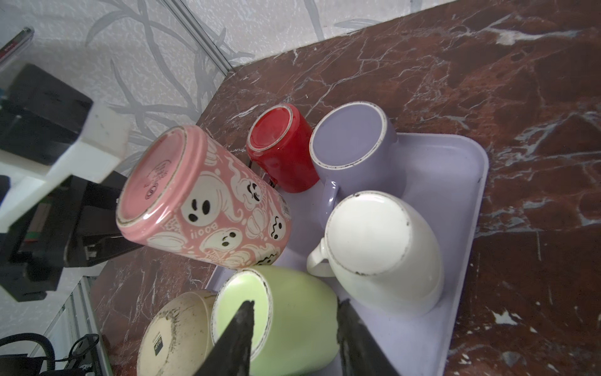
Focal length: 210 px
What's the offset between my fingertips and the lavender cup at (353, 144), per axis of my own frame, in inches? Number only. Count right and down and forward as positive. +2.2, -1.4, +4.8
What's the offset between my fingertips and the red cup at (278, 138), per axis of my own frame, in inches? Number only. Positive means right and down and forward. -0.5, -1.0, +7.3
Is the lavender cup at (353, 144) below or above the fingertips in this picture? above
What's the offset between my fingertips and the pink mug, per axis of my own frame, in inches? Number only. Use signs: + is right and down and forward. -2.2, -0.8, +1.9
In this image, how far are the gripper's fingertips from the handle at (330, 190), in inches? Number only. 4.8
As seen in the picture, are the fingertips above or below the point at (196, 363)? above
